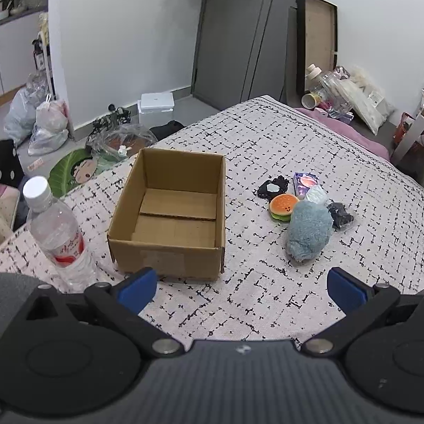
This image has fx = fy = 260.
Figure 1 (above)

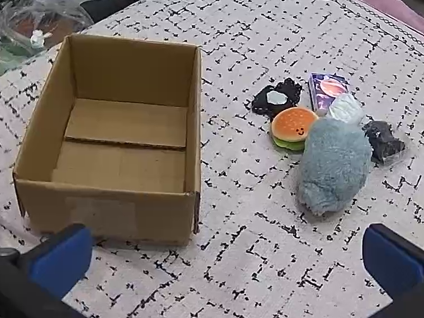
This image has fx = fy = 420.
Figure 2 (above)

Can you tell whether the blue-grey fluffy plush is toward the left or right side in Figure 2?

right

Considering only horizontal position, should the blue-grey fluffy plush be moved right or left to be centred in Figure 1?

left

